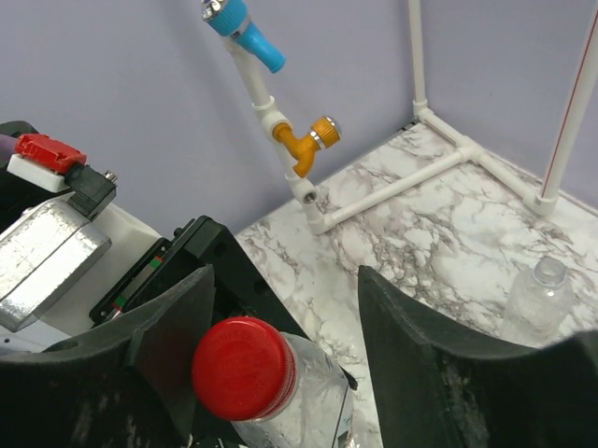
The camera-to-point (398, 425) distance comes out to 0.09 m.
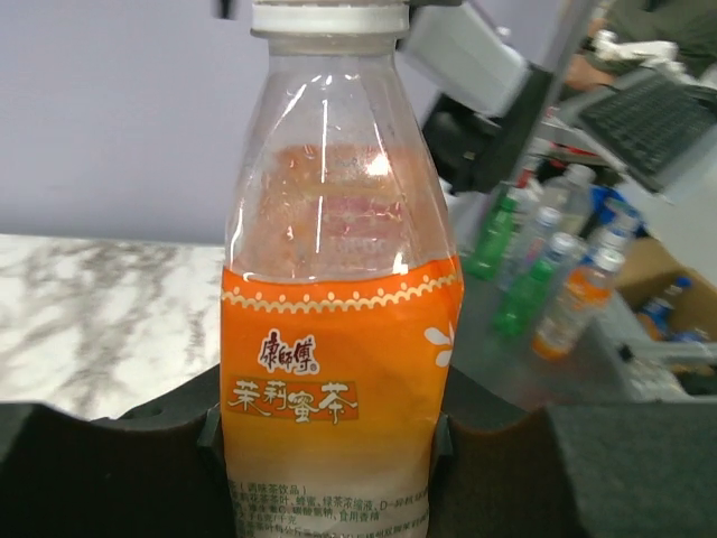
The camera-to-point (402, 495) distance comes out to 0.07 m.
